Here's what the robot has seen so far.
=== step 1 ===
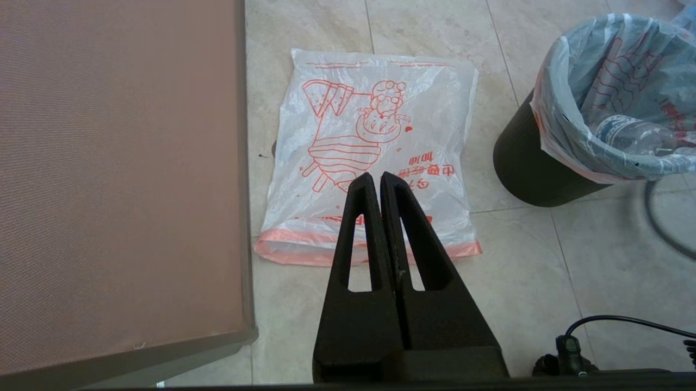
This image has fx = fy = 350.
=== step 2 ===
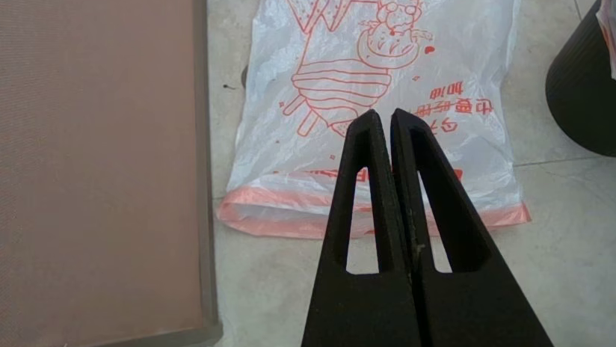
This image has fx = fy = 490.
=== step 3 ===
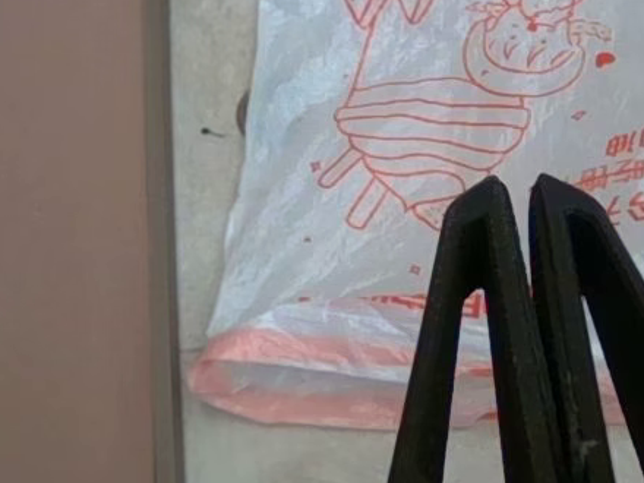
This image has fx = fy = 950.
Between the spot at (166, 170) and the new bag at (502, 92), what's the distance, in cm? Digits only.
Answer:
25.5
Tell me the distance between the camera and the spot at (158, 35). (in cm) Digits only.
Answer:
73.8
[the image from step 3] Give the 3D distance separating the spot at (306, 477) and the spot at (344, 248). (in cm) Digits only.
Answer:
16.2
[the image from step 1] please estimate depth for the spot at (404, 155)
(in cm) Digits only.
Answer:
67.8
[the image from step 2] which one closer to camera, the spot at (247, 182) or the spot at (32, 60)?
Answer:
spot at (32, 60)
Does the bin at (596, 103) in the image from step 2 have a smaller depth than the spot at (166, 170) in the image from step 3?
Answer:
Yes.
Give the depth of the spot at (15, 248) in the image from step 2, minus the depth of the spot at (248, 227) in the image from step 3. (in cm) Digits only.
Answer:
-36.6
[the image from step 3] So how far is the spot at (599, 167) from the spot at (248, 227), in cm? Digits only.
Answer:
24.6
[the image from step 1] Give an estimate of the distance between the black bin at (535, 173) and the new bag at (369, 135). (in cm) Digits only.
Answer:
31.9
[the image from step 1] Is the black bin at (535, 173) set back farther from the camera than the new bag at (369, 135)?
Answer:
No.
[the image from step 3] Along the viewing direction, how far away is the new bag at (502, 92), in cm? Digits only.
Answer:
70.7
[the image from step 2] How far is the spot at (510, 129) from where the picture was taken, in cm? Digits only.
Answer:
70.4
